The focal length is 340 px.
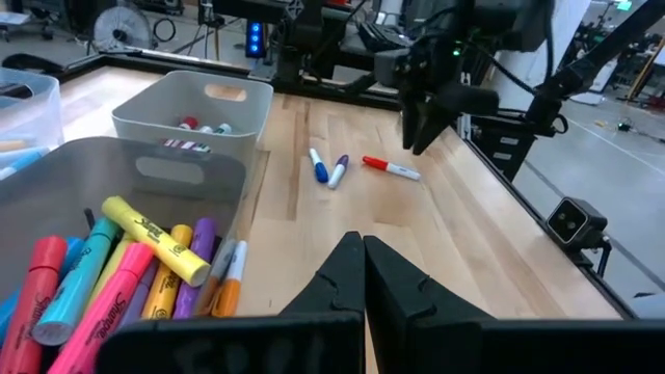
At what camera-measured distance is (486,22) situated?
36.1cm

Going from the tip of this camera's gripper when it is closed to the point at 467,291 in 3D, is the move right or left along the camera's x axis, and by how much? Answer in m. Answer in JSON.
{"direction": "right", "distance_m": 0.123}

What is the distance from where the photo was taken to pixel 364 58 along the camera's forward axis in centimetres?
113.4

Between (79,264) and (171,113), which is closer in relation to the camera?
(79,264)

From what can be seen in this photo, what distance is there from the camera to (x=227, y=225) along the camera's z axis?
325mm

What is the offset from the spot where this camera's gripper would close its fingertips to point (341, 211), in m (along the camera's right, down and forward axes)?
(-0.003, 0.007, 0.310)

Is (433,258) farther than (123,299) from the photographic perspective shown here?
Yes

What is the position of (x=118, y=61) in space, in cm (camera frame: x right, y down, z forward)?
(-48.8, -29.0, 75.1)

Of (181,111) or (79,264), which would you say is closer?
(79,264)

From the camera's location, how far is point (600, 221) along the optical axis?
16.68 inches

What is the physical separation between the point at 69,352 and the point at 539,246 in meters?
0.484

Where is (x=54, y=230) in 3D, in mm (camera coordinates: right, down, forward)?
(-226, 32, 267)

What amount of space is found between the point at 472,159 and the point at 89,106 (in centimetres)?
68.6

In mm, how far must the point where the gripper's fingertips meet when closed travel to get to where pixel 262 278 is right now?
215

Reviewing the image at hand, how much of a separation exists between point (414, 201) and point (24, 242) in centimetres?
41.2

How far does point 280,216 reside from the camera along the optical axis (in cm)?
38.9

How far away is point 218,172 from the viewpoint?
30.3 centimetres

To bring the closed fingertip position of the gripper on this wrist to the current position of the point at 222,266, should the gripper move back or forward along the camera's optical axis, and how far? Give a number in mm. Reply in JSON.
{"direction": "forward", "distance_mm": 164}

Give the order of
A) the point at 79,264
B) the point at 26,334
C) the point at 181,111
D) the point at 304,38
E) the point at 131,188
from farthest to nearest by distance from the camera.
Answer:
1. the point at 304,38
2. the point at 181,111
3. the point at 131,188
4. the point at 79,264
5. the point at 26,334

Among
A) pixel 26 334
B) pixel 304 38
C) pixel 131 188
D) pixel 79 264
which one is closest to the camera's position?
pixel 26 334

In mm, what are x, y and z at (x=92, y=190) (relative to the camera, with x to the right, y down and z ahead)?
(-214, 0, 293)

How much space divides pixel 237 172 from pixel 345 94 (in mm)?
571

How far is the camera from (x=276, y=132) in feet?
1.929

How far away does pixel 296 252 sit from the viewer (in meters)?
0.341

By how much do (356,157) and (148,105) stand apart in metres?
0.311

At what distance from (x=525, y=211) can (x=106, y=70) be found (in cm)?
85.7

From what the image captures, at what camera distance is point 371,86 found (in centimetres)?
88.0
